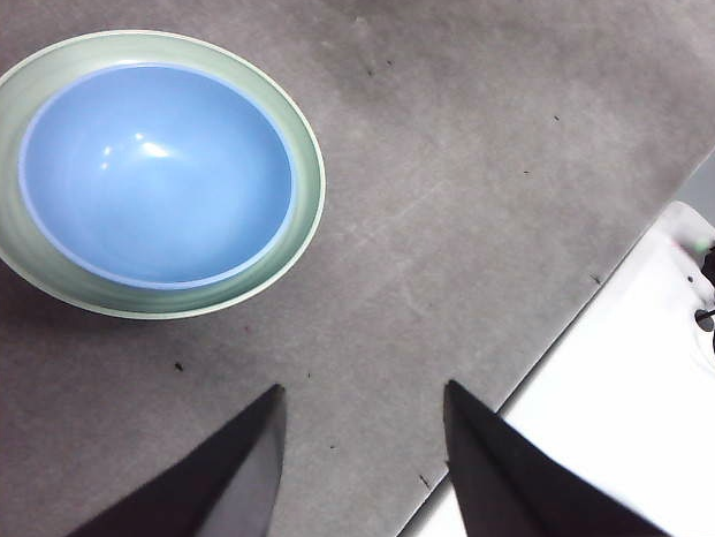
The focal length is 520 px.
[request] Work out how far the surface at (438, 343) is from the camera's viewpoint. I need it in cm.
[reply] approximately 35.3 cm
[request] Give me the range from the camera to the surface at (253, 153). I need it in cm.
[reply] approximately 34.5 cm
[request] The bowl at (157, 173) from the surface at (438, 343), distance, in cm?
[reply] approximately 21.2 cm
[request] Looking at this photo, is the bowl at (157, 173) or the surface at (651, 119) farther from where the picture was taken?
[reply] the surface at (651, 119)
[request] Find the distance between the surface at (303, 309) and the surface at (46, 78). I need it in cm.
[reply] approximately 20.5 cm
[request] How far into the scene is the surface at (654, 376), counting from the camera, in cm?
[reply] approximately 39.7 cm
